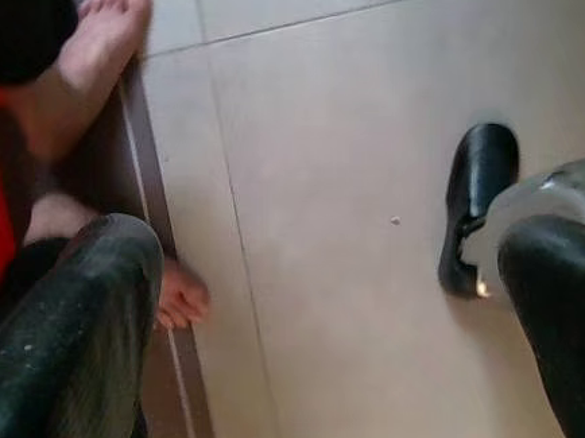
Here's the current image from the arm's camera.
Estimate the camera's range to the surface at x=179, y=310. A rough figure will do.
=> 0.66 meters
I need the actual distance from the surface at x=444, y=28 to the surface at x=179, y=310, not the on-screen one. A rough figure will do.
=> 0.44 meters
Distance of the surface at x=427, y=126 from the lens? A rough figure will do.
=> 0.62 meters
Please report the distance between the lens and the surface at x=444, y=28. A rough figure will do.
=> 0.60 meters
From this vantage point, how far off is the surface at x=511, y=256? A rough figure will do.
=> 0.10 meters
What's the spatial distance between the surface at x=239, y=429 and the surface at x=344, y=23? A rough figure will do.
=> 0.51 meters
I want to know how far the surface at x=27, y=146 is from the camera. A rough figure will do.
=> 0.67 meters
